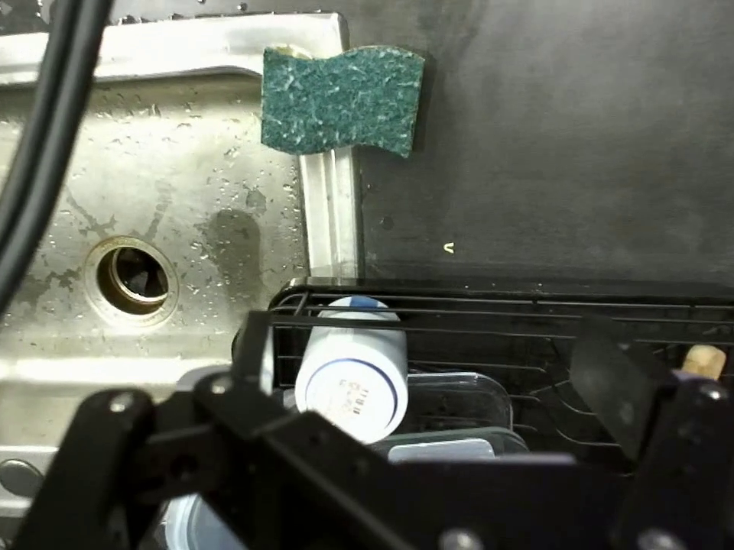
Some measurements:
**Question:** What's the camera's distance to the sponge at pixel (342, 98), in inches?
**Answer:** About 15.3 inches.

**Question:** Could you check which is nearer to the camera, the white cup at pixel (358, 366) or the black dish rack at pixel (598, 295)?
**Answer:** The white cup.

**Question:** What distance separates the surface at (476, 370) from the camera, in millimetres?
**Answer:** About 447 millimetres.

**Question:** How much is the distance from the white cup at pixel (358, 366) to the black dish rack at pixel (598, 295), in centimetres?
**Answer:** About 20.1 centimetres.

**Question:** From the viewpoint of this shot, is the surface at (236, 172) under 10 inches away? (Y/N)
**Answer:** N.

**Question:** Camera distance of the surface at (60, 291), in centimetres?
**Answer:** About 65.1 centimetres.

